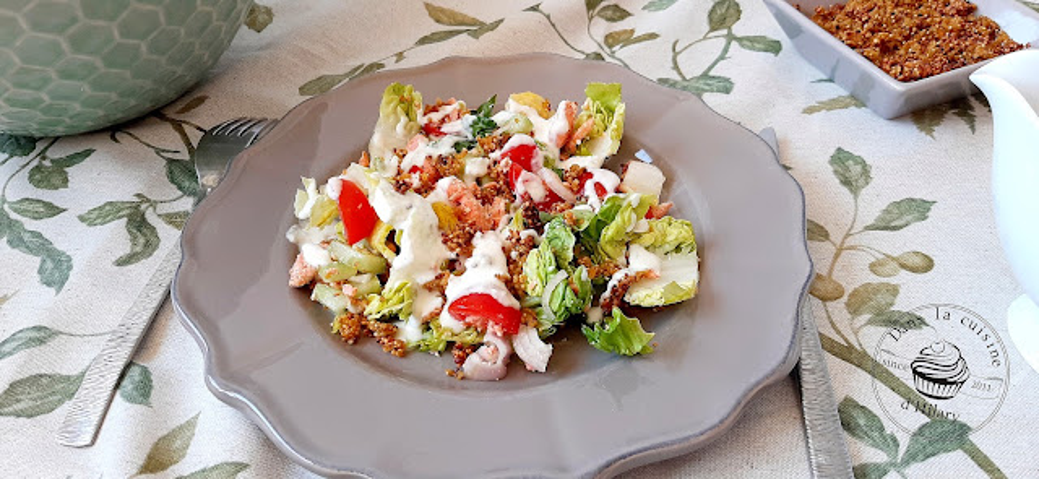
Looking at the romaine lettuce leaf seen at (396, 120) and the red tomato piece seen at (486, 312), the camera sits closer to the red tomato piece.
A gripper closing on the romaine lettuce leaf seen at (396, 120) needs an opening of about 2.0cm.
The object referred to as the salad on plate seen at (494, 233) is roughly 17.8cm long.
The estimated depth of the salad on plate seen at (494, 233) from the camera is 58.2cm.
